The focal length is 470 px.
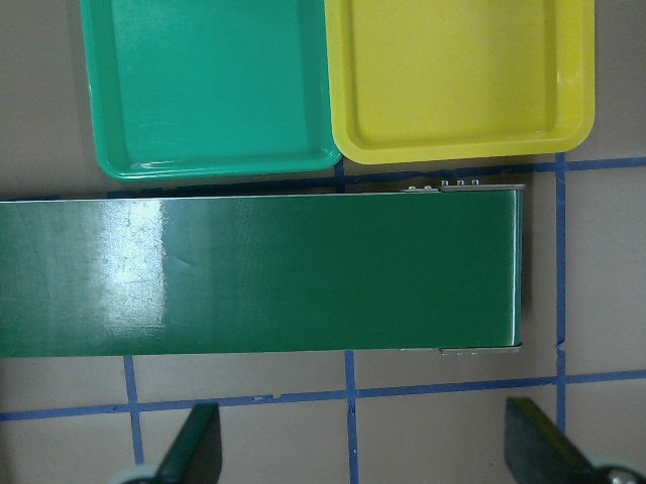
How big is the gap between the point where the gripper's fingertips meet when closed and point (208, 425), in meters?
0.05

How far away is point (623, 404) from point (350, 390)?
315mm

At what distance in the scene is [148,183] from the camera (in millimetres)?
501

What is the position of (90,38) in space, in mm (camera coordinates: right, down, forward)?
(-234, -203, 465)

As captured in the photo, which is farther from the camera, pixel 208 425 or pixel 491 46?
pixel 491 46

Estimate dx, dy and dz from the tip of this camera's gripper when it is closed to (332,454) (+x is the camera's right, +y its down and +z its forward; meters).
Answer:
(-0.003, 0.187, 0.380)

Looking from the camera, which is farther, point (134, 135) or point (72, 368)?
point (72, 368)

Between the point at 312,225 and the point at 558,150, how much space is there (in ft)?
0.86

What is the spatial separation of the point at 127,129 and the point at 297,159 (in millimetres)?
182

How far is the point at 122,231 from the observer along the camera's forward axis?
43.6 cm

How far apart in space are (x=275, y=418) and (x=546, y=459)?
0.46 metres

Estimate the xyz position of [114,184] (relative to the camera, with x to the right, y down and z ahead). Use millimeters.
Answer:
(-226, -62, 503)

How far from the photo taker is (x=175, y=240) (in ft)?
1.44

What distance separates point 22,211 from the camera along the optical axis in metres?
0.43

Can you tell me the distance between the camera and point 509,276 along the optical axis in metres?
0.44

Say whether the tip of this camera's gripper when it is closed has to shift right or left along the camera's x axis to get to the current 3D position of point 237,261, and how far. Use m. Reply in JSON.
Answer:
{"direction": "left", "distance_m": 0.094}

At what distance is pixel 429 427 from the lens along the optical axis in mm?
537

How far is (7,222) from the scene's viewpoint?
434 millimetres

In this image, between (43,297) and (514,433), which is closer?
(514,433)

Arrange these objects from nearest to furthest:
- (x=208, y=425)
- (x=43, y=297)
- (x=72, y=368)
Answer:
1. (x=208, y=425)
2. (x=43, y=297)
3. (x=72, y=368)

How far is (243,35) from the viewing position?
48.5 centimetres

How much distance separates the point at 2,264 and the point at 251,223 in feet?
0.78

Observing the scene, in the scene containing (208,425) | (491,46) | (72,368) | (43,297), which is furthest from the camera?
(72,368)

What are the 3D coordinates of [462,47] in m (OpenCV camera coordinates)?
(0.143, -0.202, 0.488)

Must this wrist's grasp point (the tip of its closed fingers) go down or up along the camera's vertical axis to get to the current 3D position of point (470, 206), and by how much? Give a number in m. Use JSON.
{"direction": "up", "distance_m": 0.091}

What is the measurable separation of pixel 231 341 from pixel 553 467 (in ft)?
1.20

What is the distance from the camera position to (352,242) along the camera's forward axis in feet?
1.44
